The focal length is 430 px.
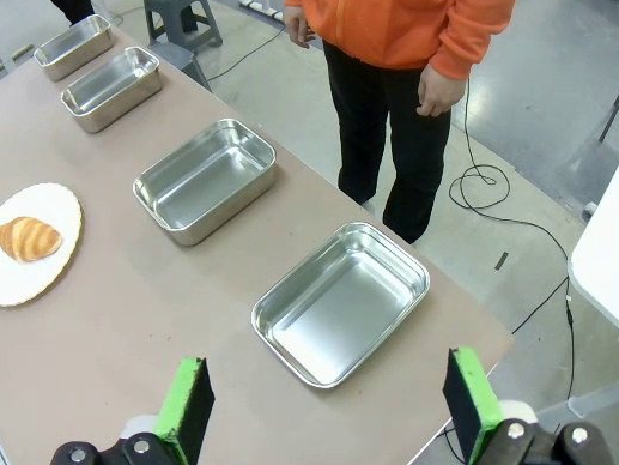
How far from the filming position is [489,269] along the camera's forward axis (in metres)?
1.500

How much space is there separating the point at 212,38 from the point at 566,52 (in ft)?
7.243

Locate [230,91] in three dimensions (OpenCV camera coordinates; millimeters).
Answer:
(-404, -724, 2112)

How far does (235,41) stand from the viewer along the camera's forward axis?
2365mm

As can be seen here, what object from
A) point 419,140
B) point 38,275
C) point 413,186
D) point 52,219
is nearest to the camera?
point 38,275

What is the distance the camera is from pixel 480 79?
2.066m

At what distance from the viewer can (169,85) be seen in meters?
0.761

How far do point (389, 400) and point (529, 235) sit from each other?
4.494ft

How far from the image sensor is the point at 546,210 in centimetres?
161.7

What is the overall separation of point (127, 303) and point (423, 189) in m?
0.927

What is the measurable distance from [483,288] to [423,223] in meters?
0.344

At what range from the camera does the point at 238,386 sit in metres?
0.466

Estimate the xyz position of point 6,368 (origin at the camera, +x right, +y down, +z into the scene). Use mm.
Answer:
(-427, 188, 480)

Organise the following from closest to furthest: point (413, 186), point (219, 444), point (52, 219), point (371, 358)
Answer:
point (219, 444)
point (371, 358)
point (52, 219)
point (413, 186)

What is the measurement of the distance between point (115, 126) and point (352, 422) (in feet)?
2.061

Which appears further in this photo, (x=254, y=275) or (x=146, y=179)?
(x=146, y=179)

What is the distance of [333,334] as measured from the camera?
49.7 centimetres

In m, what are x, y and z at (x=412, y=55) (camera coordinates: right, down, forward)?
(0.194, -0.334, 0.753)

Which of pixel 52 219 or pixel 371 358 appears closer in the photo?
pixel 371 358

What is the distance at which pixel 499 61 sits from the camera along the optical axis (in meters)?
2.156

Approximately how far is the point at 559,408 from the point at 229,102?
74.76 inches

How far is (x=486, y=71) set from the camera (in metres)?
2.108

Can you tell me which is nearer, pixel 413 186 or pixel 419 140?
pixel 419 140
